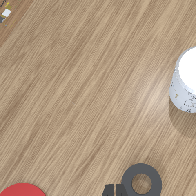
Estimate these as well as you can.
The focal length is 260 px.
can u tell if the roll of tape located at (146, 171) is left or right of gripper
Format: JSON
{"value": "right"}
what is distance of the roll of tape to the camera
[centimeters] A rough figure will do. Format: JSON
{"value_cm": 41}
